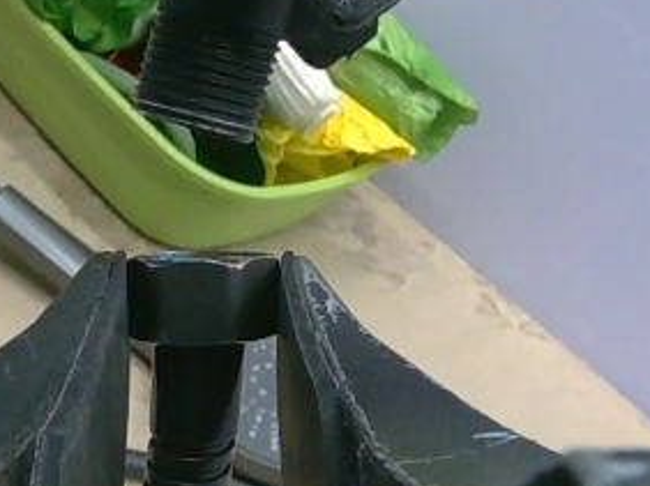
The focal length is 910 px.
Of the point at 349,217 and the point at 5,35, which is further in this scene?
the point at 349,217

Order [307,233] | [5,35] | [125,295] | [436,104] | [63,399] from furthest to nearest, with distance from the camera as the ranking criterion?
[307,233], [436,104], [5,35], [125,295], [63,399]

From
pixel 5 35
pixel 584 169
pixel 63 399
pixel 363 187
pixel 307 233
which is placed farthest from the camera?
pixel 363 187

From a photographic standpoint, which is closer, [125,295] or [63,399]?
[63,399]

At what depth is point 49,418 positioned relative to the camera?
3.17 inches

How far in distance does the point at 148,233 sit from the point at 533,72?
1.165 feet

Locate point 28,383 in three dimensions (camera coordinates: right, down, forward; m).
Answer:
(-0.030, 0.014, 0.089)

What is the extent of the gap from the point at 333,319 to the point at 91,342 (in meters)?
0.030

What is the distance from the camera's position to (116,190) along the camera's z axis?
0.569 metres

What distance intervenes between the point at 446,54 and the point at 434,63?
0.090 m

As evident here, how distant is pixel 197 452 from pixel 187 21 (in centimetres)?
6.7

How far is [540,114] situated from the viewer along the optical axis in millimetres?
759

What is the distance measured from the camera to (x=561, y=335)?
2.670 ft

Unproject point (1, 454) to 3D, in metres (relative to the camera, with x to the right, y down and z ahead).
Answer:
(-0.025, 0.016, 0.068)

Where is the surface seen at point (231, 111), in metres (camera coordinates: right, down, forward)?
(-0.014, -0.019, 0.132)

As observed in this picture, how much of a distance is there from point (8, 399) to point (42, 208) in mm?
487

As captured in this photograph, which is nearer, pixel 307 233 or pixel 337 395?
pixel 337 395

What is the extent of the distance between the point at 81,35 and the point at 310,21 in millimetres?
465

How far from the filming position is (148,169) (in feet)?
1.784

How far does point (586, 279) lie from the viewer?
790mm

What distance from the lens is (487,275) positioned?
2.693ft

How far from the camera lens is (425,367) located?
0.667 metres

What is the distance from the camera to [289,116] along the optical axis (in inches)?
23.25
